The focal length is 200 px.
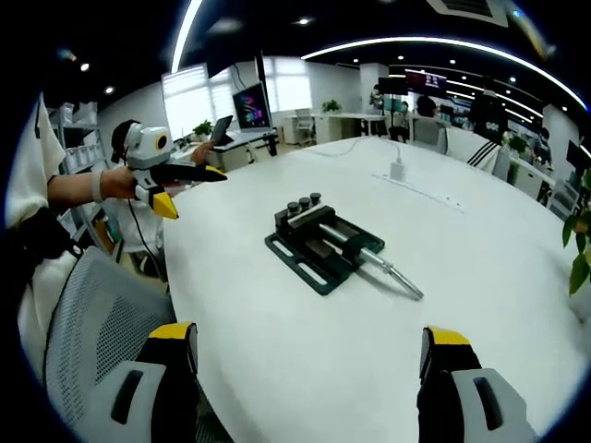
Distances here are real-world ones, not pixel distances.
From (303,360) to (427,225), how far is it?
1.049ft

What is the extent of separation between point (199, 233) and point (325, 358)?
0.35 metres

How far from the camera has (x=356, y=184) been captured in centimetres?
49.1

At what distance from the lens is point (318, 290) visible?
238 millimetres

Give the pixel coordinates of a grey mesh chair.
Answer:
[93, 314]

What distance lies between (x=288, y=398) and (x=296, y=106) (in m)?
5.21

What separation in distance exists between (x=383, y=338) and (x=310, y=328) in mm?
82

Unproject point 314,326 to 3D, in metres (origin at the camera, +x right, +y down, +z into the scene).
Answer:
(0.011, 0.102, 0.203)

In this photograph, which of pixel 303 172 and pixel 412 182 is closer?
pixel 412 182

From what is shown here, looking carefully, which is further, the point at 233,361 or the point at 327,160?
the point at 327,160

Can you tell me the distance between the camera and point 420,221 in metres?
0.34

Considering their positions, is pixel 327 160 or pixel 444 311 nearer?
pixel 444 311

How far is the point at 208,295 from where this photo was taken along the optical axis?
0.24m

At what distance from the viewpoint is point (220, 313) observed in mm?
222

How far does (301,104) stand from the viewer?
162.45 inches

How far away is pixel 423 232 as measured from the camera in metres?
0.31

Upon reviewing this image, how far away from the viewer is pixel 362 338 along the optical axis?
7.23 inches

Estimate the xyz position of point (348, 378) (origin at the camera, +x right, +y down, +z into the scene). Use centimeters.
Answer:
(4.2, 13.9, 15.0)
